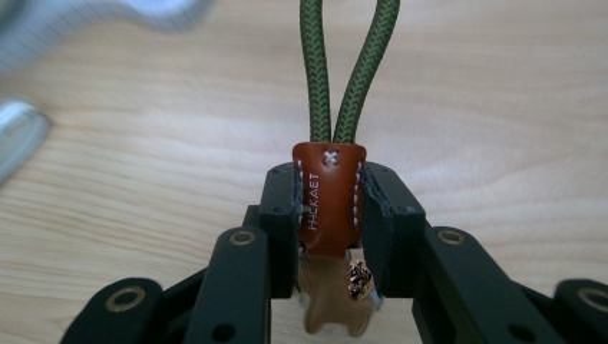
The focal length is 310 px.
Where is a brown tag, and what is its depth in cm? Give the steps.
Position in the image: (327, 161)
Opposite edges: (329, 142), (329, 255)
Apparent size = 255 - 142 = 113 px
Physical size ≈ 3.5 cm
Depth = focal length × physical size / apparent size = 310 × 3.5 / 113 = 9.6 cm
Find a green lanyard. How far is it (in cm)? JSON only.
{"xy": [379, 23], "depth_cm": 10.0}
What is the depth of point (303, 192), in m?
0.10
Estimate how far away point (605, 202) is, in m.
0.16
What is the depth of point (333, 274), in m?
0.10
